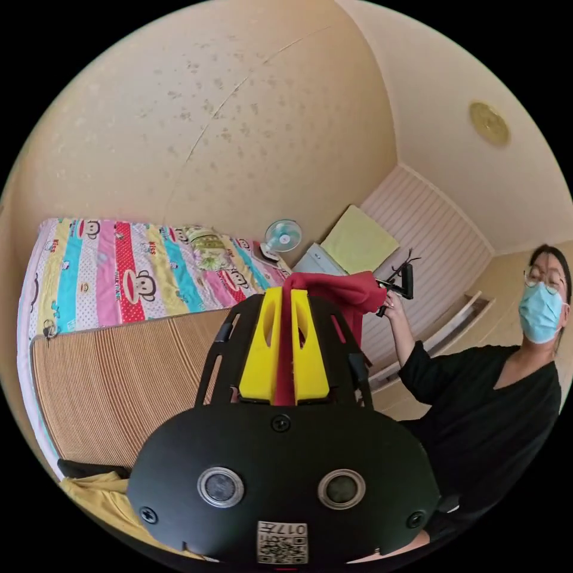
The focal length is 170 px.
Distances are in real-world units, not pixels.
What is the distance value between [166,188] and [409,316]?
3648 mm

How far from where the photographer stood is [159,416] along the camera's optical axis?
1.321 feet

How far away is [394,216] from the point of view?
8.522 feet

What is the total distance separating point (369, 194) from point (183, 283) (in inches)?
137.43

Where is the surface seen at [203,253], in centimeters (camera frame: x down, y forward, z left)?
(-30.4, 119.6, 66.8)

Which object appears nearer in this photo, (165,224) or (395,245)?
(165,224)

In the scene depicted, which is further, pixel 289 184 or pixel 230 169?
pixel 289 184

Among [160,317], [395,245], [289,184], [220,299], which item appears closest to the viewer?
[160,317]

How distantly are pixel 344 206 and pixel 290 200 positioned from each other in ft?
4.417

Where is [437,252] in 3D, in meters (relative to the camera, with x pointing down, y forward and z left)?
(-0.711, 2.251, -2.615)

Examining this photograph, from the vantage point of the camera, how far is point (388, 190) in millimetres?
2610

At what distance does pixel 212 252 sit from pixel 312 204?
1.564m

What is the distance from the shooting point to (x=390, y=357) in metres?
2.767

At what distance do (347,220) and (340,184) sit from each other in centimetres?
75.7

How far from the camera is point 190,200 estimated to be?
1099mm

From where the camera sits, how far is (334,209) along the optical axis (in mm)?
2537

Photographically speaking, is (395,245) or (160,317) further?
(395,245)

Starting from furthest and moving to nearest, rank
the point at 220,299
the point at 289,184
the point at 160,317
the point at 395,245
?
the point at 395,245, the point at 289,184, the point at 220,299, the point at 160,317

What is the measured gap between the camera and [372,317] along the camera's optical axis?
281.7 centimetres

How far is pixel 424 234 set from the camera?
234.0cm

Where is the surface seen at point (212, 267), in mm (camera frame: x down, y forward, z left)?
(-200, 1214, 592)

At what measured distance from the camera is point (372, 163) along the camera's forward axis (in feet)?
6.757

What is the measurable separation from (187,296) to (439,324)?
3611 millimetres
